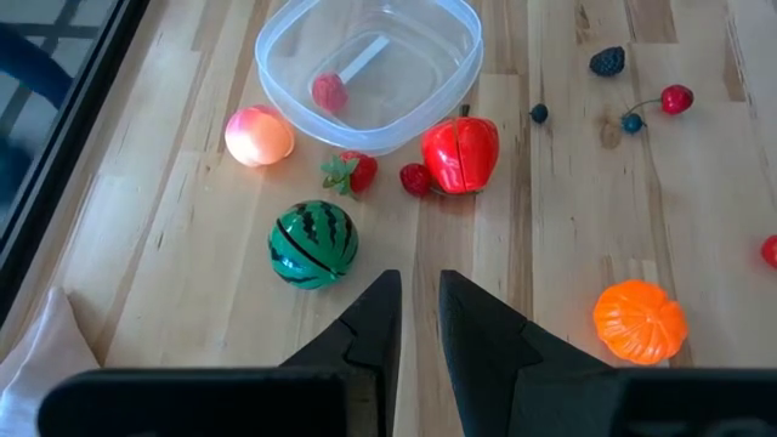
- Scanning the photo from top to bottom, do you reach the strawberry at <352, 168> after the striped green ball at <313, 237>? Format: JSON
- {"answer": "no"}
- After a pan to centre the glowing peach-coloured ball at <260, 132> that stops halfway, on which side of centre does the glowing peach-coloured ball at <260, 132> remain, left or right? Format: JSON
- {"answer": "left"}
